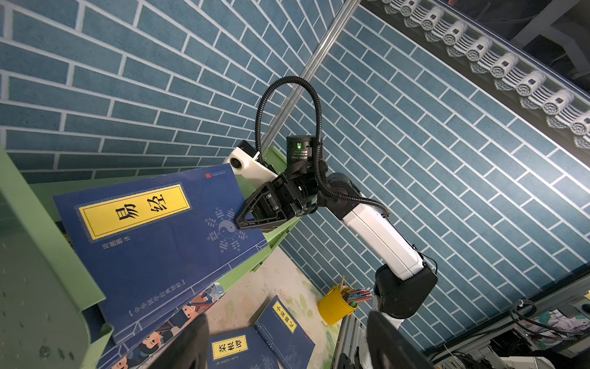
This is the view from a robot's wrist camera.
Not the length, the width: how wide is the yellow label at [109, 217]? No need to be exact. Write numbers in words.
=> Three centimetres.
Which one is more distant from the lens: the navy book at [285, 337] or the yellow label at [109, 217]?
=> The navy book.
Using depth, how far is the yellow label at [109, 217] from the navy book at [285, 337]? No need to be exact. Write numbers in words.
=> Fifty-six centimetres.
